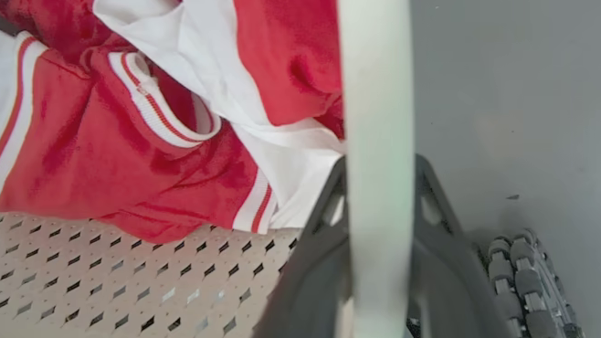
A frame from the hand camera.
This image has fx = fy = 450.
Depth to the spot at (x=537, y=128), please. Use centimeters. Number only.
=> 39.1
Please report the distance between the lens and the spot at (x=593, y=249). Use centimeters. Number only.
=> 41.7
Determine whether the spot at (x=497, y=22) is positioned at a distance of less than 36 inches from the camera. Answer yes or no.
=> yes
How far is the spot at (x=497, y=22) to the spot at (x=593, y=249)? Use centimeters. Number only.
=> 24.9
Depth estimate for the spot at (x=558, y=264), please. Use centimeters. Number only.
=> 43.6
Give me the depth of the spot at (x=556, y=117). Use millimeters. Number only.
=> 380
